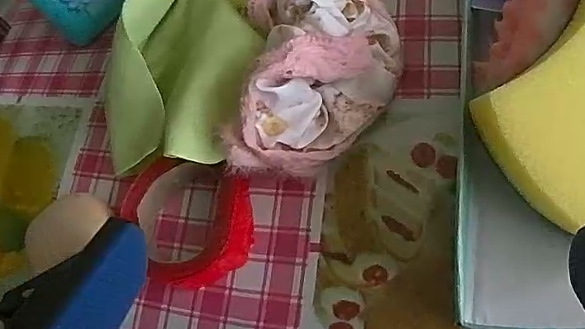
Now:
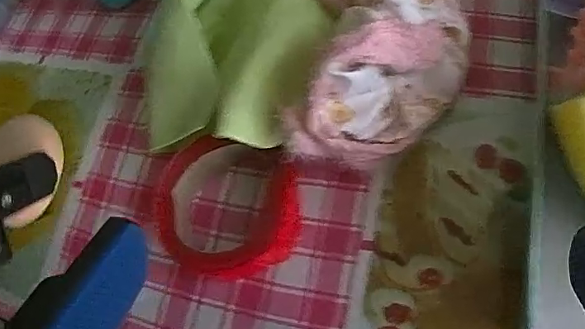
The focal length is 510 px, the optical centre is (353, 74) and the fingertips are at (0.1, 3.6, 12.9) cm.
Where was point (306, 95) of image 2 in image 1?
[239, 112]
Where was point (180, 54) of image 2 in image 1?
[130, 85]
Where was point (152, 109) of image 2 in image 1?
[112, 137]
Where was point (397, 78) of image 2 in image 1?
[325, 88]
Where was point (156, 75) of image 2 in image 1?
[112, 106]
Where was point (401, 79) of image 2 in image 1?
[330, 89]
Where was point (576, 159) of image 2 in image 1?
[495, 149]
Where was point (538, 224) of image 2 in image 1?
[469, 215]
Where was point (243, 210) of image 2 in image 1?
[201, 222]
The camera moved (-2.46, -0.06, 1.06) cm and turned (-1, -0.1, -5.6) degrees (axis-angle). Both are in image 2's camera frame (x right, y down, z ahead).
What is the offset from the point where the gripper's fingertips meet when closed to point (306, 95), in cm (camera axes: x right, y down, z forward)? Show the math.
In image 1: (239, 112)
Lens distortion: small
With the camera's turn undone = (239, 112) rotated by (1, 0.1, 5.6) degrees = (237, 92)
Disparity in x = 237 - 306 = -69 px
Pixels from centre = 237 - 353 = -116 px
Depth = (focal length × move right - pixels from centre × move ahead) / disparity = (510 × (-2.46) - (-116) × 1.06) / (-69) = (-1254.6 - (-122.96)) / (-69) = -1131.64 / (-69) = 16.4 cm
Right of the camera = (x - centre x) × depth / focal length = (306 - 353) × 16.4 / 510 = -1.5 cm
Down from the camera = (y - centre y) × depth / focal length = (95 - 74) × 16.4 / 510 = 0.7 cm
From the fingertips = (right, down, depth) - fingertips = (-1.5, 0.7, 16.4) - (0.1, 3.6, 12.9) = (-1.6, -2.9, 3.5) cm
Between the fingers? no
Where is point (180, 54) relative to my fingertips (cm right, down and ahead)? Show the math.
In image 1: (130, 85)
Lens distortion: too large to triangulate
Estimated depth ≈ 17.5 cm
Right of the camera ≈ -6.2 cm
Down from the camera ≈ -0.7 cm
From the fingertips = (right, down, depth) - fingertips = (-6.2, -0.7, 17.5) - (0.1, 3.6, 12.9) = (-6.3, -4.3, 4.6) cm
Between the fingers? no
